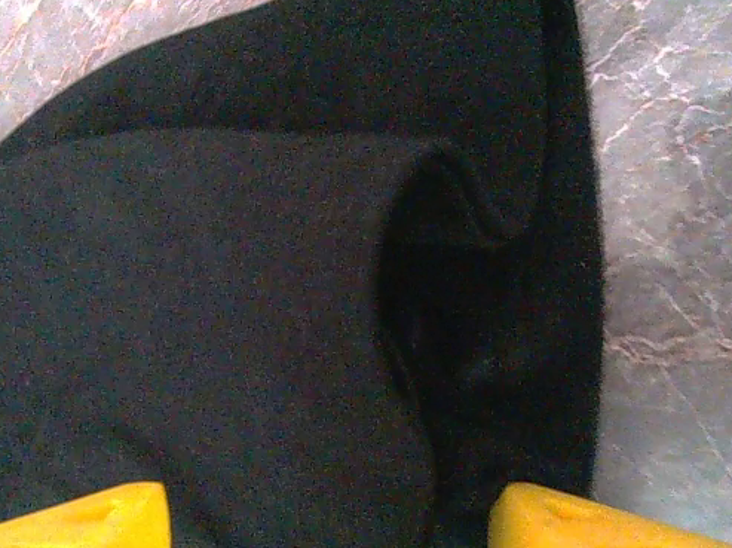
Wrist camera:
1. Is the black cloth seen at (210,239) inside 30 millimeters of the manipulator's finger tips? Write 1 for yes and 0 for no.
0
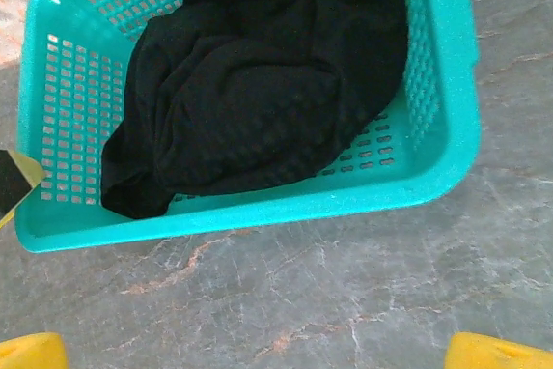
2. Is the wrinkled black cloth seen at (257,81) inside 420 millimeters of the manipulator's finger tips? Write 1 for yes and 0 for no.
1
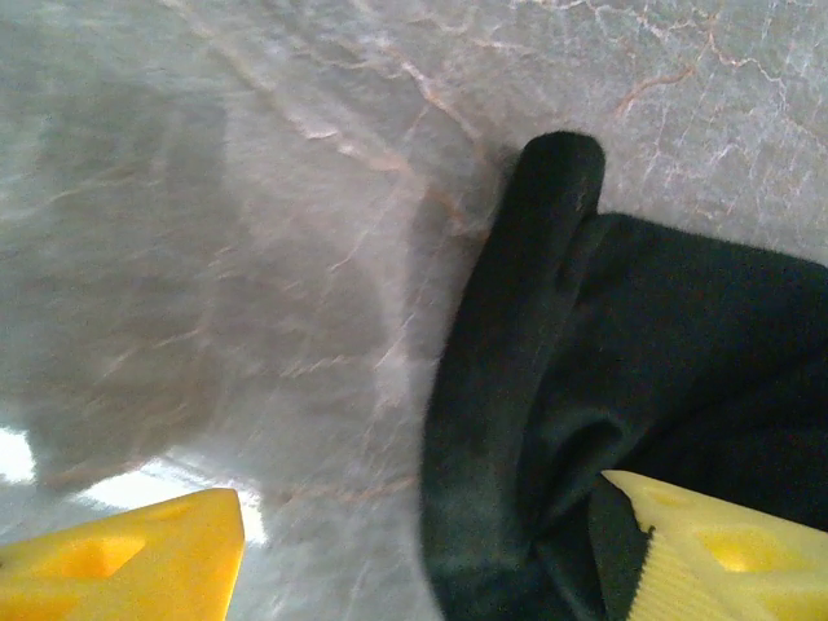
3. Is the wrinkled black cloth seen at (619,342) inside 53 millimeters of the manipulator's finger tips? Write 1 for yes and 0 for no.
0
